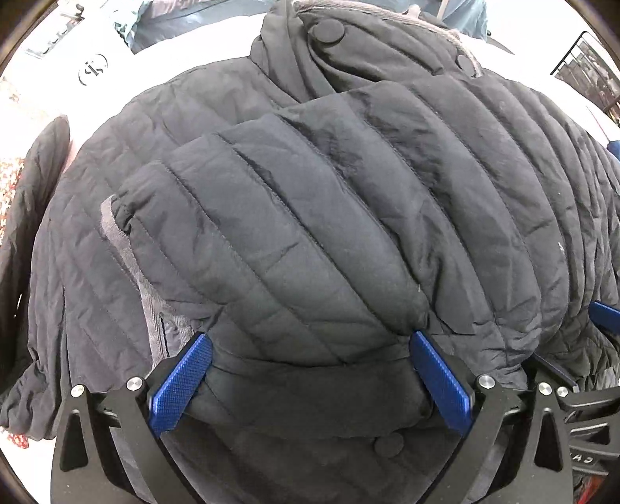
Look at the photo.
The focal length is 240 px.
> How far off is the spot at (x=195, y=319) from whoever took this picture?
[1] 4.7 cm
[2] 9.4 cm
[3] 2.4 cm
2
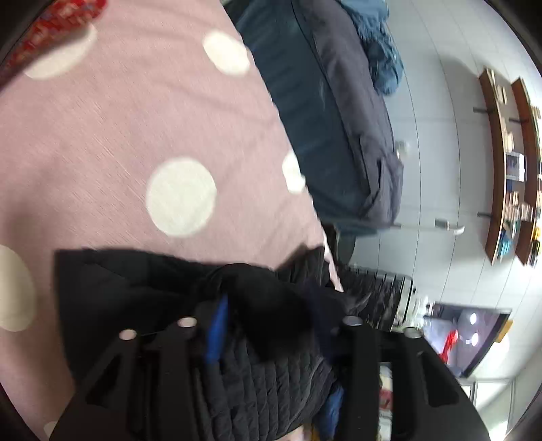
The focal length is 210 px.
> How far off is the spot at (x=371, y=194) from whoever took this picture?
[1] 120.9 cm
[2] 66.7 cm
2
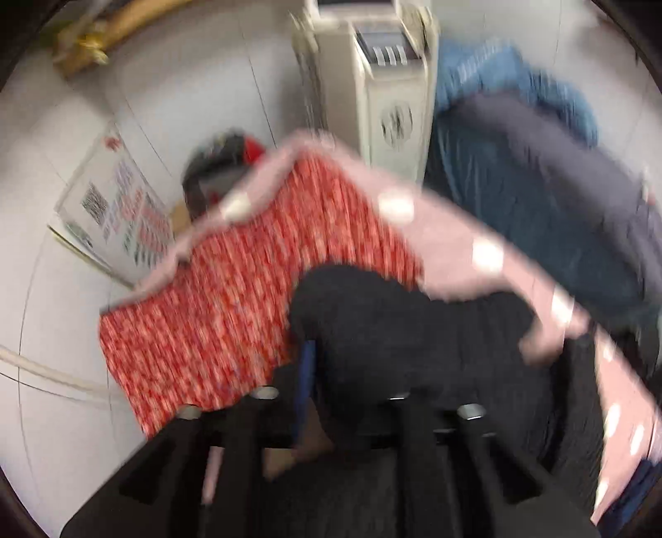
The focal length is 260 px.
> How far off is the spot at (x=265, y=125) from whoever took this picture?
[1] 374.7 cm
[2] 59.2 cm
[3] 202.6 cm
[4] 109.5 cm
4
